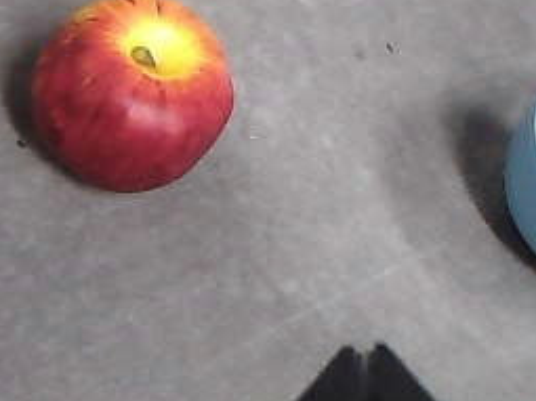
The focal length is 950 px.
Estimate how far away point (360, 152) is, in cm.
47.6
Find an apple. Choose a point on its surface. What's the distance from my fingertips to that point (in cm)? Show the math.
Where the fingertips would meet: at (375, 370), depth ≈ 12.3 cm
Apple: at (133, 89), depth ≈ 34.1 cm
Forward = object depth − fingertip depth = 34.1 − 12.3 = 21.8 cm
Right of the fingertips ≈ -8.5 cm
Down from the fingertips ≈ -4.8 cm
Distance = √(forward² + right² + down²) = √(21.8² + (-8.5)² + (-4.8)²) = 23.9 cm
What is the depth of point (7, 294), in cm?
34.3
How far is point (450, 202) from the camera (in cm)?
49.3
